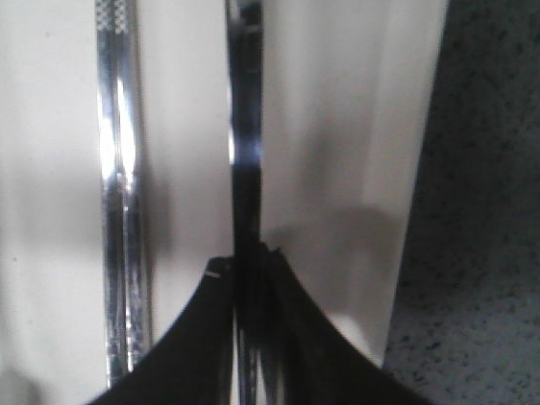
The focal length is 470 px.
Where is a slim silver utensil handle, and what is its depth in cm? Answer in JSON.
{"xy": [126, 298], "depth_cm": 13.8}
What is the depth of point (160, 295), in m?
0.14
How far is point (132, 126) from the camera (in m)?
0.12
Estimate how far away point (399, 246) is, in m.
0.13
